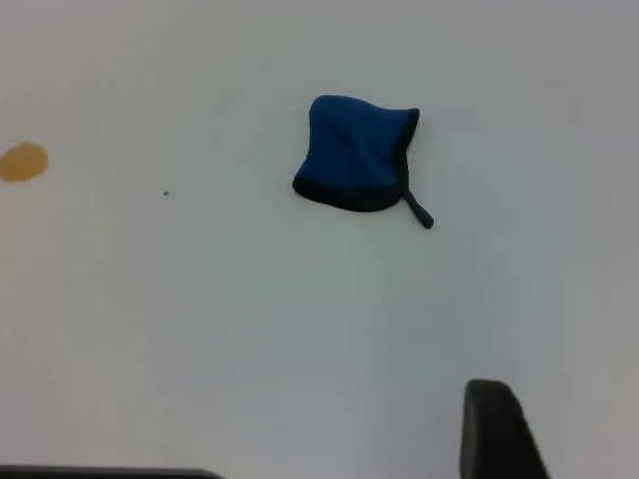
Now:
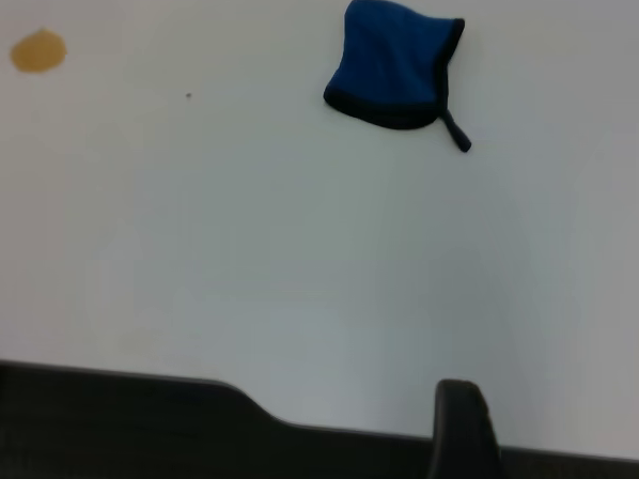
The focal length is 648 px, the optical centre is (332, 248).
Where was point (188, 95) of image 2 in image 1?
[165, 193]
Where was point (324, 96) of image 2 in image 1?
[293, 186]
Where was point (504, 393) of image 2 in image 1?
hidden
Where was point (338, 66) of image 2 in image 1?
[305, 158]
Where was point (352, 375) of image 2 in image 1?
[335, 451]
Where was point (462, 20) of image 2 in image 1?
[416, 110]
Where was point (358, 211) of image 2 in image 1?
[332, 289]
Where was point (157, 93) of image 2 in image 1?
[136, 193]
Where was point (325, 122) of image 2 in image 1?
[295, 209]
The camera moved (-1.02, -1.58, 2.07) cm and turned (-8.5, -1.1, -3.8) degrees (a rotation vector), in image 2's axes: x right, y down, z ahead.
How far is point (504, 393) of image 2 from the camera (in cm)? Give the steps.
Same point in image 1: hidden, so can't triangulate
Estimated depth ≈ 46.2 cm
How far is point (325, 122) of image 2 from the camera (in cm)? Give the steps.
Same point in image 1: (295, 209)
Lens distortion: small
Corrected for the turn = (295, 209) rotated by (8.5, 1.1, 3.8) degrees = (313, 109)
Disparity in y = 109 − 122 = -13 px
Pixels from centre = 109 − 248 = -139 px
Depth = (focal length × move down − pixels from centre × move ahead) ÷ disparity = (648 × (-1.58) − (-139) × 2.07) ÷ (-13) = (-1023.84 − (-287.73)) ÷ (-13) = -736.11 ÷ (-13) = 56.6 cm
